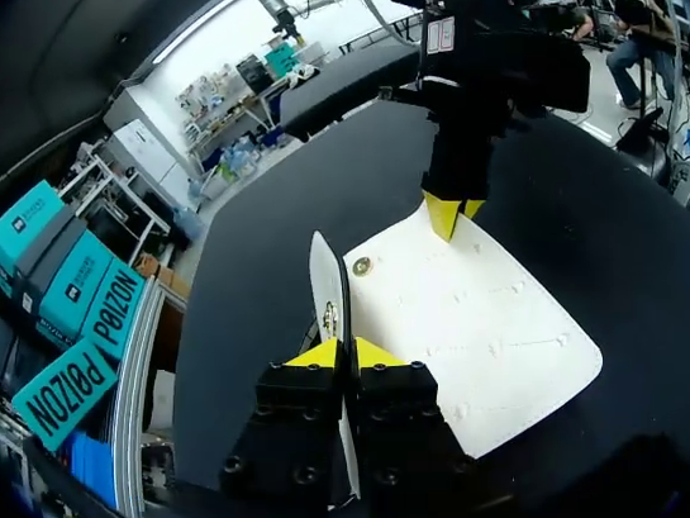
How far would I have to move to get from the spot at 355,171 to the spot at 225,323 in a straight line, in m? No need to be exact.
0.32 m.
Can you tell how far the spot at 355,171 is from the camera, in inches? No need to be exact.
17 in.
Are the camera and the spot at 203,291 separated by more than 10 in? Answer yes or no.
Yes.
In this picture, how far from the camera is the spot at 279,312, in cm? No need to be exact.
32 cm.
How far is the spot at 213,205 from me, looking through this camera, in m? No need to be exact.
3.56 m.
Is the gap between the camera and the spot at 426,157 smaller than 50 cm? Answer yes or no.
Yes.
